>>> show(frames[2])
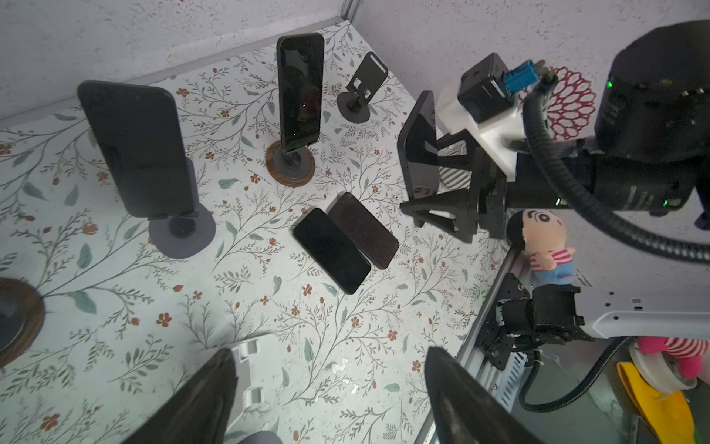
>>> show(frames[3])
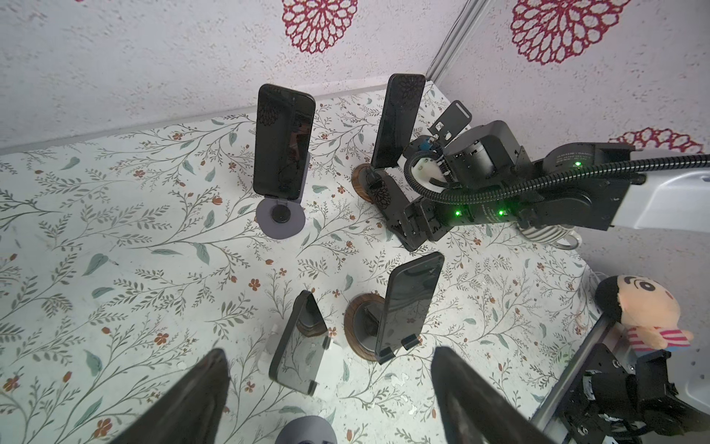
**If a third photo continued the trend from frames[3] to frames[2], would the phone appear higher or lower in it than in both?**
lower

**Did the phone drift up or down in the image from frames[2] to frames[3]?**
up

